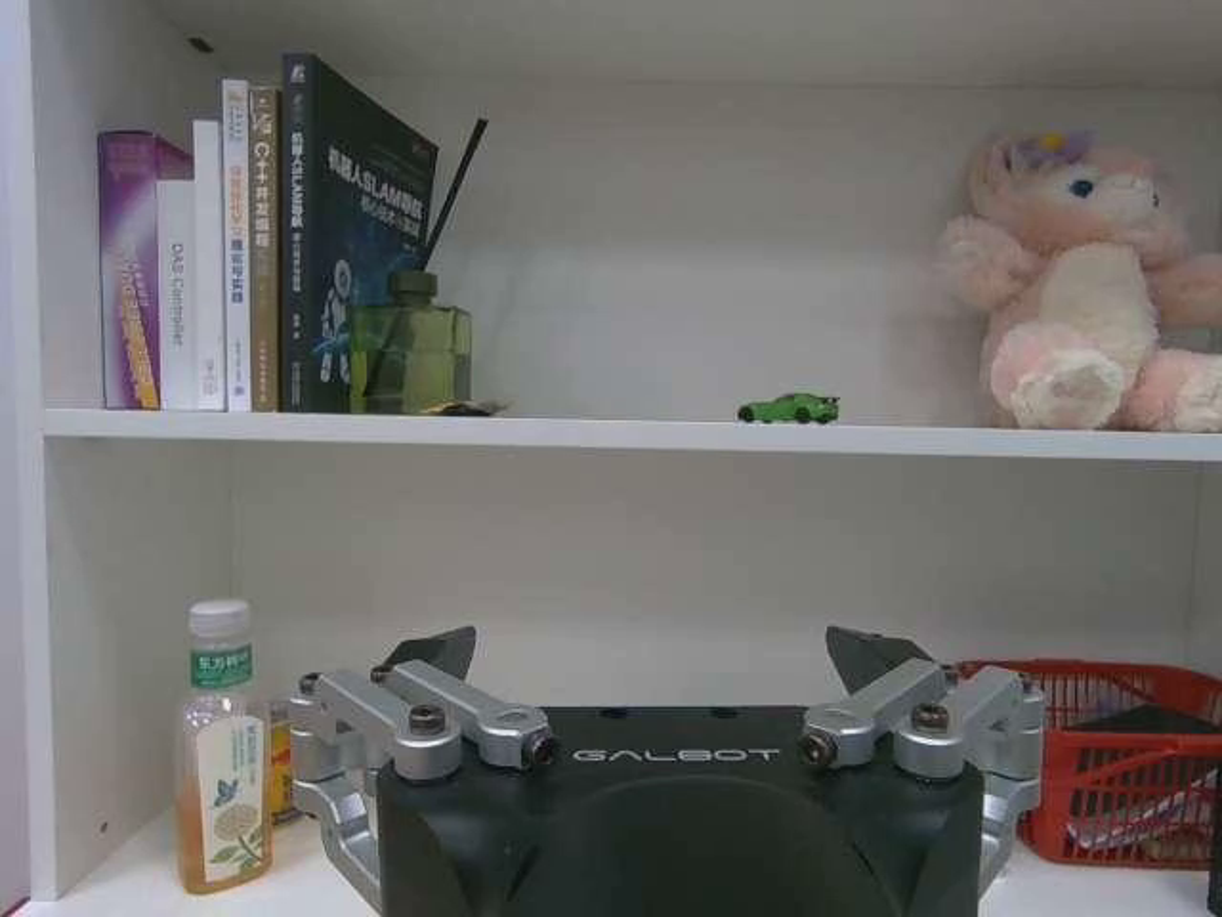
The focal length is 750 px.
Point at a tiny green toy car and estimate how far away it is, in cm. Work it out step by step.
Position in the image: (787, 405)
Edge pixels: (739, 407), (839, 407)
Size in the image = 839 - 739 = 100 px
Real size: about 7.9 cm
Depth = focal length * real size / size in the image = 750 * 7.9 / 100 = 59.2 cm
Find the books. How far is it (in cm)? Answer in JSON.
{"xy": [270, 237], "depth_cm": 54.7}
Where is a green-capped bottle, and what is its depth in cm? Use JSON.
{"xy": [222, 774], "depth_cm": 53.6}
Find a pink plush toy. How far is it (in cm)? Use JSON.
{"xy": [1079, 287], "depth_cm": 60.9}
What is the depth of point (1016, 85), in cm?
70.5
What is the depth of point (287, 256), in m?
0.548
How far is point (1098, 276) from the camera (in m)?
0.608
